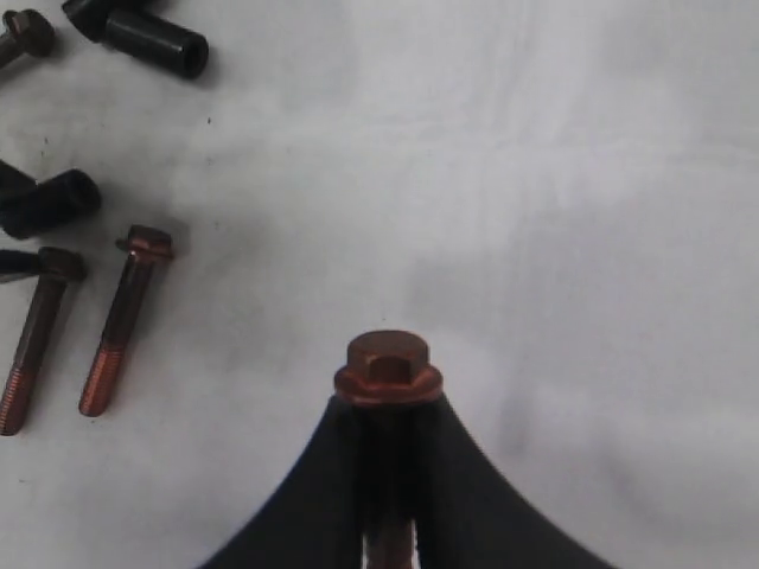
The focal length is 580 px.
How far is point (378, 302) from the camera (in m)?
0.200
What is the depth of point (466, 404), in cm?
19.5
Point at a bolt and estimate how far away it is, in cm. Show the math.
Pixel: (146, 243)
Opposite edges: (79, 402), (153, 229)
Apparent size = √((153 − 79)² + (402 − 229)²) = 188 px
Actual size ≈ 6.9 cm
Depth = focal length × actual size ÷ apparent size = 580 × 6.9 ÷ 188 = 21.3 cm
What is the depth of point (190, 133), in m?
0.213
